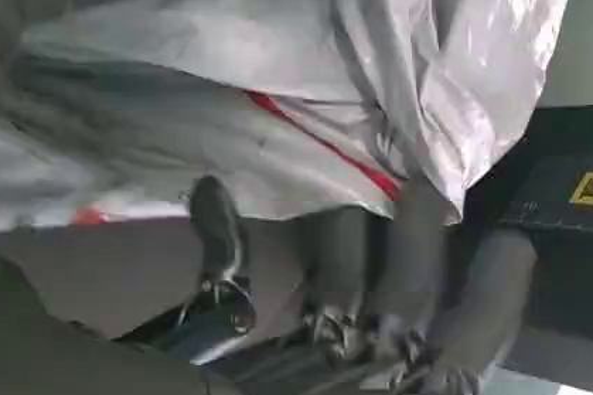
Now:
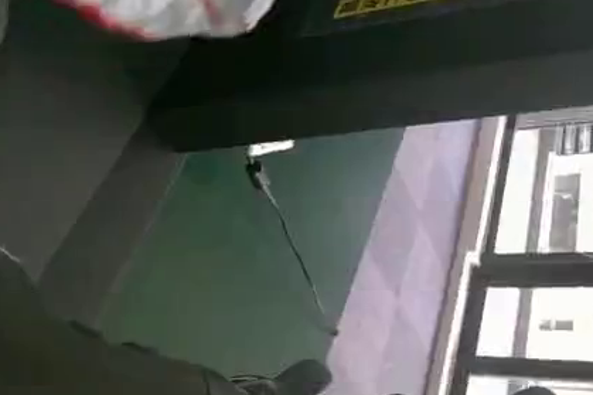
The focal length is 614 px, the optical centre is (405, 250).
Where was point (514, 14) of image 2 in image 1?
out of view
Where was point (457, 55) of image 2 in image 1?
out of view
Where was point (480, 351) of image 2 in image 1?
out of view
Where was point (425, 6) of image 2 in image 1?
out of view
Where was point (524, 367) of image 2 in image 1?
out of view
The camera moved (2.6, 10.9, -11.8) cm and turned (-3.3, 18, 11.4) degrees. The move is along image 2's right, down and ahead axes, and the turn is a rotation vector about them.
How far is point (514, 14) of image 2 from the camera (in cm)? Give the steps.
Same point in image 1: out of view, so can't triangulate
Depth by eye ≈ 33.7 cm
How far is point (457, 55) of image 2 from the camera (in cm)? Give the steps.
Same point in image 1: out of view, so can't triangulate
Depth by eye ≈ 33.4 cm
